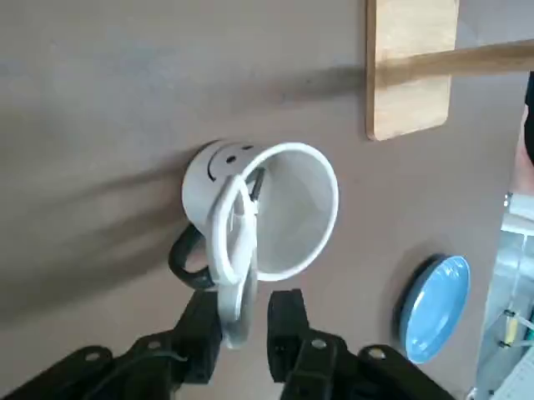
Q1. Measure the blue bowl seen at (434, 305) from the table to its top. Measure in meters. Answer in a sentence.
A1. As it sits, the blue bowl seen at (434, 305) is 0.025 meters tall.

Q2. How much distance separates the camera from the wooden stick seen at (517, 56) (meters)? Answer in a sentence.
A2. The camera is separated from the wooden stick seen at (517, 56) by 0.283 meters.

